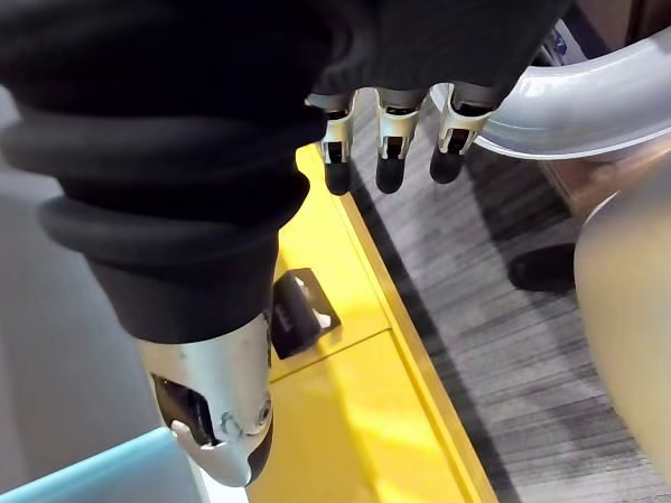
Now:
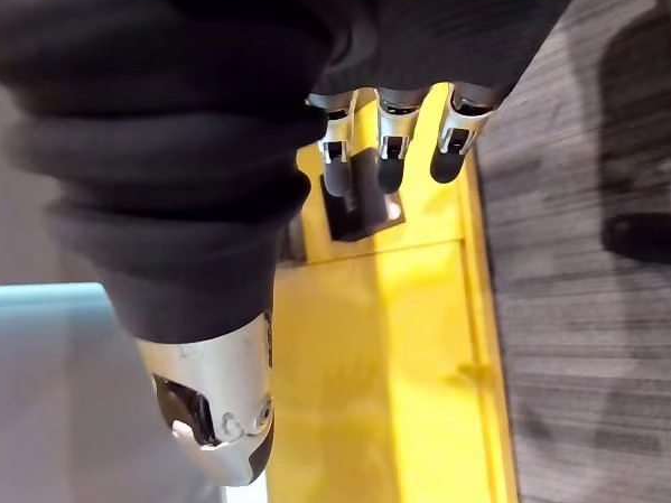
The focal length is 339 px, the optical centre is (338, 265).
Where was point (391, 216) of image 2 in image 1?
[326, 321]
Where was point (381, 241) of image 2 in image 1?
[324, 345]
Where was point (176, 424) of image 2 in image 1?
on the gripper
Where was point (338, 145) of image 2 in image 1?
on the gripper
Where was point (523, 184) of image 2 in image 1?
[433, 250]
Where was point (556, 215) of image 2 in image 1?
[468, 270]
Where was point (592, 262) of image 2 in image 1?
[511, 302]
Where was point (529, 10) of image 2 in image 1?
on the gripper
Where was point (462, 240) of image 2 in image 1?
[389, 327]
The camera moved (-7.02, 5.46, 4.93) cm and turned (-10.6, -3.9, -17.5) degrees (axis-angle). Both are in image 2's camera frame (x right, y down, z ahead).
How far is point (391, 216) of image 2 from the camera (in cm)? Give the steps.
Match in image 1: (326, 321)
Lens distortion: small
Corrected for the turn = (326, 321) rotated by (10.6, 3.9, 17.5) degrees = (342, 256)
Parallax in x = 342 − 391 = -49 px
Pixels from centre = 342 − 338 = 4 px
Depth = (focal length × move right − pixels from centre × move ahead) / parallax = (339 × (-7.02) − 4 × 4.93) / (-49) = (-2379.78 − 19.72) / (-49) = -2399.5 / (-49) = 49.0 cm
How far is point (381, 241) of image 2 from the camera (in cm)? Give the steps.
Match in image 1: (324, 345)
Lens distortion: small
Corrected for the turn = (324, 345) rotated by (10.6, 3.9, 17.5) degrees = (333, 277)
Parallax in x = 333 − 381 = -48 px
Pixels from centre = 333 − 338 = -5 px
Depth = (focal length × move right − pixels from centre × move ahead) / parallax = (339 × (-7.02) − (-5) × 4.93) / (-48) = (-2379.78 − (-24.65)) / (-48) = -2355.13 / (-48) = 49.1 cm
